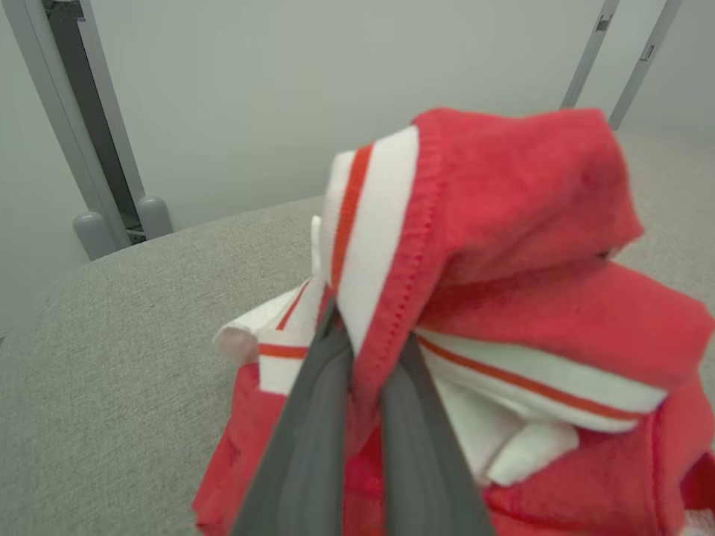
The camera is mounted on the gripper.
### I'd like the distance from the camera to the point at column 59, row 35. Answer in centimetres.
roughly 37.5 centimetres

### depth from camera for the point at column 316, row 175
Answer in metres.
roughly 0.674 metres

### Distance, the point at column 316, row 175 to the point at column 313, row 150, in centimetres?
roughly 5.0 centimetres

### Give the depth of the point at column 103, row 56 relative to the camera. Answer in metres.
roughly 0.406 metres

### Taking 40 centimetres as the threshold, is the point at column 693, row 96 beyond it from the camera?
yes

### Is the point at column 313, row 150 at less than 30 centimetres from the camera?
no

